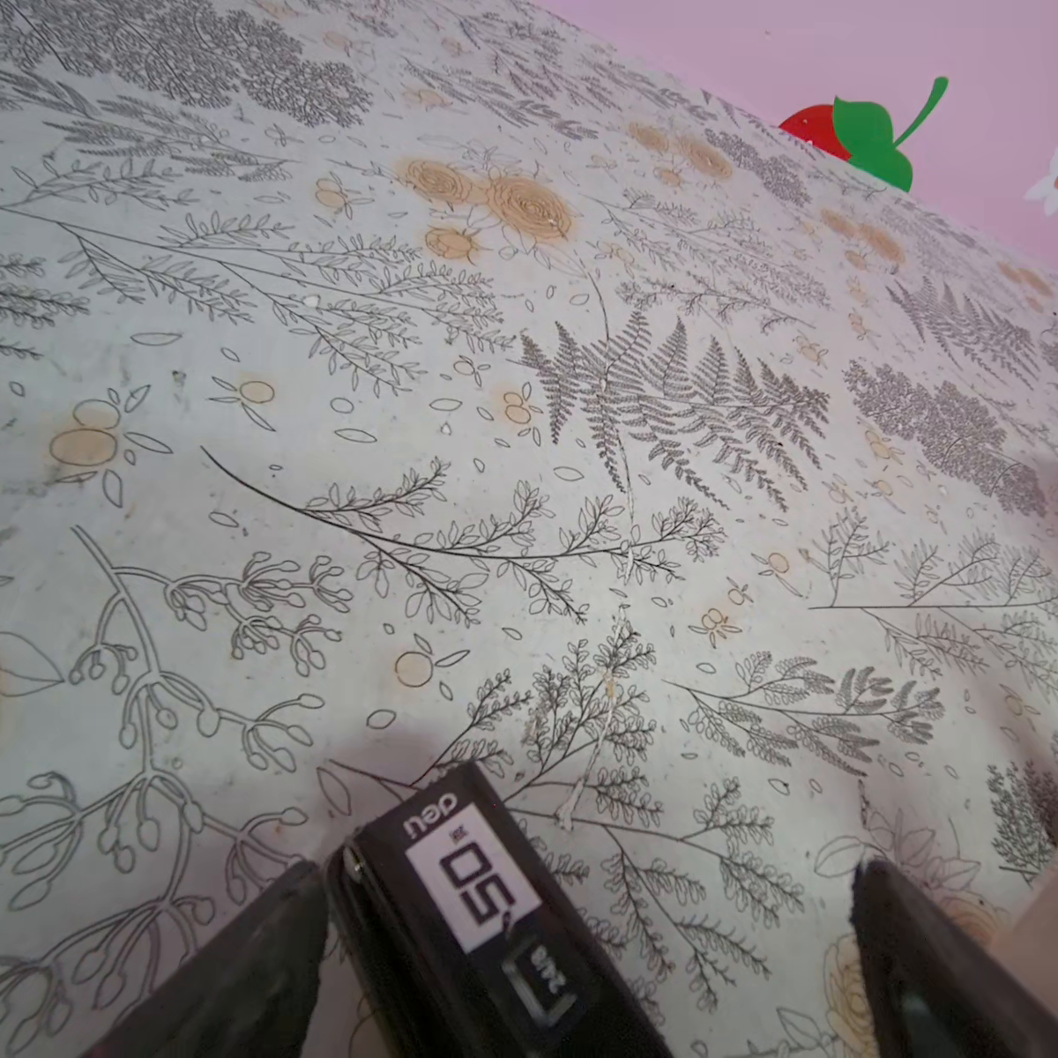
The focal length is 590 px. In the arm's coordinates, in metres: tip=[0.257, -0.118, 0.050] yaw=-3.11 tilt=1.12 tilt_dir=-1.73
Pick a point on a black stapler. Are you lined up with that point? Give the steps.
Black stapler: at (477, 906)
Going straight down, the gripper lands at: (579, 900)
Gap right in the image ~ -0.016 m
Gap up in the image ~ -0.001 m
Image right, in the arm's axes = (cos(yaw), sin(yaw)) = (cos(-3.11), sin(-3.11)) = (-1.000, -0.032)
Image up, in the arm's axes = (-sin(yaw), cos(yaw)) = (0.032, -1.000)
Move = gap right * image right + gap up * image up = -0.016 * (-1.000, -0.032) + (-0.001) * (0.032, -1.000) = (0.016, 0.002) m
Target = tip + move = (0.257, -0.118) + (0.016, 0.002) = (0.273, -0.116) m
Length of the move = sqrt(0.016**2 + 0.002**2) = 0.016 m
Lined up (within 0.02 m)? 0.016 < 0.02, so yes
